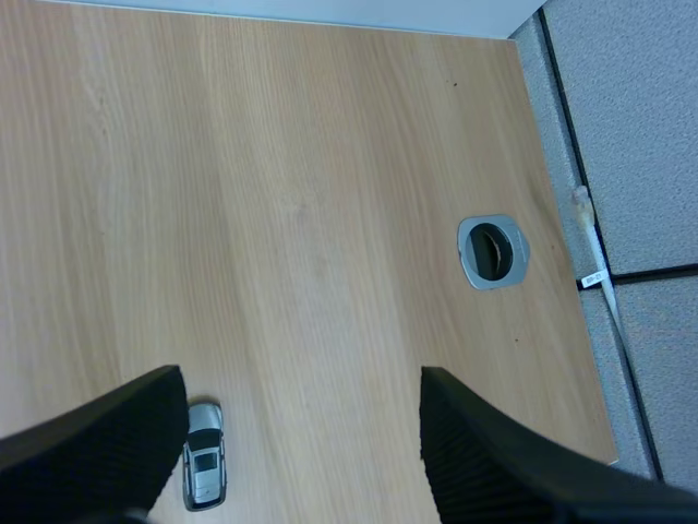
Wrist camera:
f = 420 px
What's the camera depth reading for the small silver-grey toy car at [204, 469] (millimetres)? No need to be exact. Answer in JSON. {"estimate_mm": 262}
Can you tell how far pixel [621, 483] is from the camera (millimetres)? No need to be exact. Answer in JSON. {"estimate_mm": 59}
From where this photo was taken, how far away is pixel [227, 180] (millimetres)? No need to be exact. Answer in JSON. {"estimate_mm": 318}
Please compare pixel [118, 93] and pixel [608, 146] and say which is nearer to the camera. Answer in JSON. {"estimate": "pixel [118, 93]"}
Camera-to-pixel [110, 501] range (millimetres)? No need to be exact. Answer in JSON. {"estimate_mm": 81}
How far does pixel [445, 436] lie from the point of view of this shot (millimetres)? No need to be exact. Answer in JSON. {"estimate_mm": 92}
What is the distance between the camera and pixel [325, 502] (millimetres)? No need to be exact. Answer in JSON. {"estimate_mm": 307}
